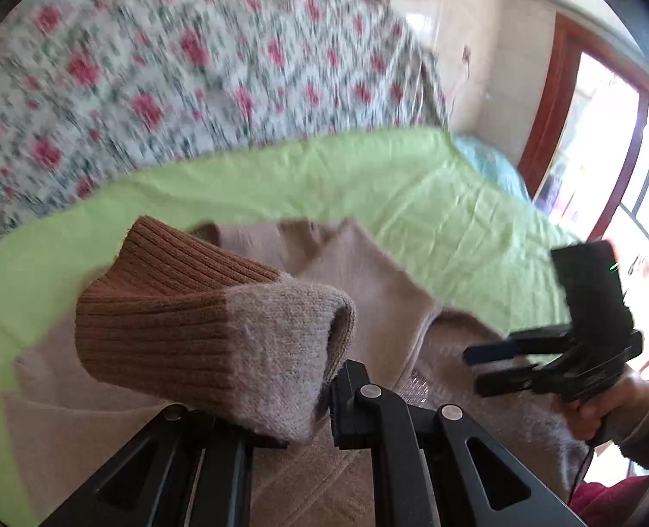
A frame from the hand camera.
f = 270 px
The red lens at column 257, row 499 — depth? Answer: I don't see any red lens in this image.
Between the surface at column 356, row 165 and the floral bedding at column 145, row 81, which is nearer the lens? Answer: the floral bedding at column 145, row 81
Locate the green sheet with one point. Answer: column 425, row 197
